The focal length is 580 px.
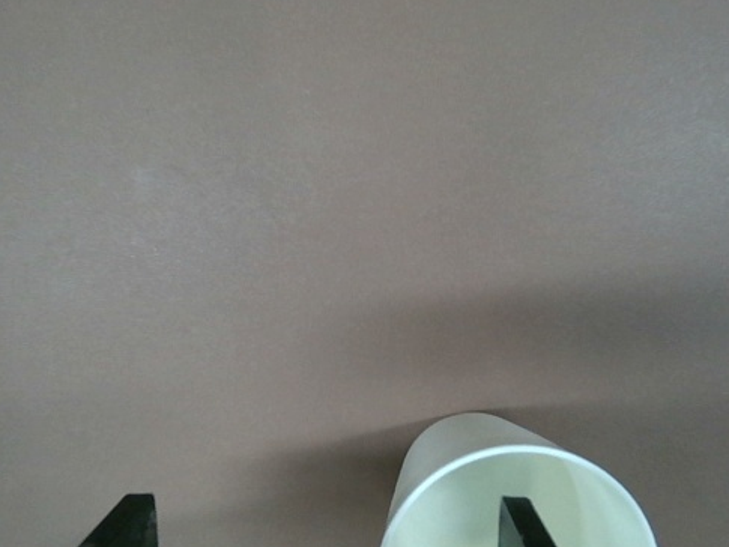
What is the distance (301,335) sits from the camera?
0.234 metres

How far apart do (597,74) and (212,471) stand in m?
0.222

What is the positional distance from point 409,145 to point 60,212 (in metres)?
0.143

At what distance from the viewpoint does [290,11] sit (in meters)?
0.235

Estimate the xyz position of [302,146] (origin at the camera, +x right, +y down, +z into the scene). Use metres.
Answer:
(-0.024, -0.050, 0.234)

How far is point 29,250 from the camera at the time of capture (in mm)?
236

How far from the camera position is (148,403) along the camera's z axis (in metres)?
0.235

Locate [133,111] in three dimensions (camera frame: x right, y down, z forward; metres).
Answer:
(-0.092, -0.064, 0.236)

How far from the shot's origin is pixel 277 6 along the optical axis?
0.235m

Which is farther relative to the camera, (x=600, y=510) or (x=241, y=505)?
(x=241, y=505)

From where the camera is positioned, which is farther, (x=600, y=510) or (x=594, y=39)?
(x=594, y=39)

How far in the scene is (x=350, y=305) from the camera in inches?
9.21

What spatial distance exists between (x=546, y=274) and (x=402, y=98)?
0.296ft

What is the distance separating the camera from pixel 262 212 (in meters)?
0.235

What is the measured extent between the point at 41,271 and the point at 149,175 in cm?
6.0

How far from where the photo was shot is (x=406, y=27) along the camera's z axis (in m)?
0.234

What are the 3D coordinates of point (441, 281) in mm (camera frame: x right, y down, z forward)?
(31, 4, 233)

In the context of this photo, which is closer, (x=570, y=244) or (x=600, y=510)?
(x=600, y=510)

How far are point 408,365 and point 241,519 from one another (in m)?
0.094

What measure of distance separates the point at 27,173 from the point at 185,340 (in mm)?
93

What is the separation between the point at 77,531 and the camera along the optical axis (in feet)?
0.773
